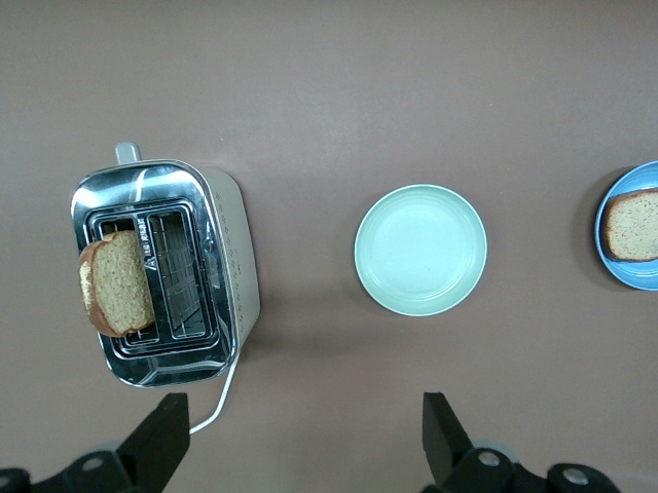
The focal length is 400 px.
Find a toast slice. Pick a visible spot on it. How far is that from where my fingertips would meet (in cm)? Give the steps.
Where the fingertips would meet: at (307, 401), depth ≈ 16.4 cm
Toast slice: at (113, 276), depth ≈ 40.4 cm
Forward = object depth - fingertip depth = 40.4 - 16.4 = 24.0 cm
Right of the fingertips ≈ -21.3 cm
Down from the fingertips ≈ -3.6 cm
Distance = √(forward² + right² + down²) = √(24.0² + (-21.3)² + (-3.6)²) = 32.3 cm
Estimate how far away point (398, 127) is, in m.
0.586
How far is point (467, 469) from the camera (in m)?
0.101
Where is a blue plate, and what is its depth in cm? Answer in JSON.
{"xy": [638, 274], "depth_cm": 61.5}
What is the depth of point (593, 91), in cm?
58.4
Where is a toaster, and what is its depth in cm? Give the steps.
Pixel: (183, 211)
Edges: (147, 160), (193, 381)
Apparent size = √((193 - 147)² + (381 - 160)²) = 226 px
True size ≈ 24.5 cm
Distance from the camera = focal length · true size / apparent size = 400 · 24.5 / 226 = 43.4 cm
